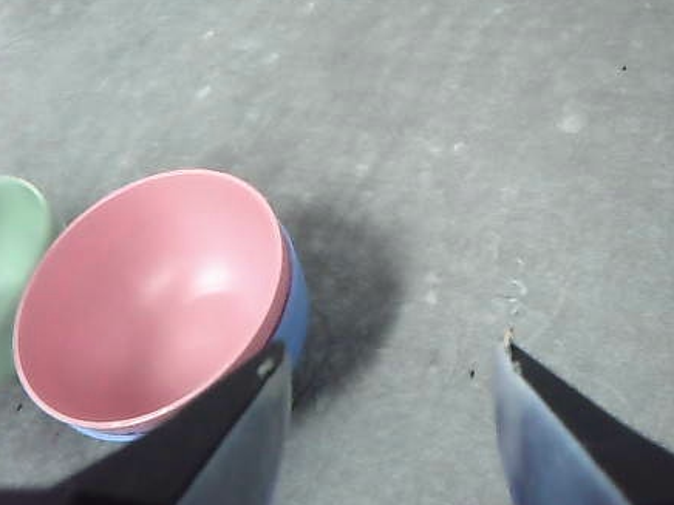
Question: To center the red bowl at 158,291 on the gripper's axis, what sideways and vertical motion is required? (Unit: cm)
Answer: 14.5 cm to the left / 12.5 cm down.

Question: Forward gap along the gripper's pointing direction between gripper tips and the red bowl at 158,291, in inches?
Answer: 10.9 in.

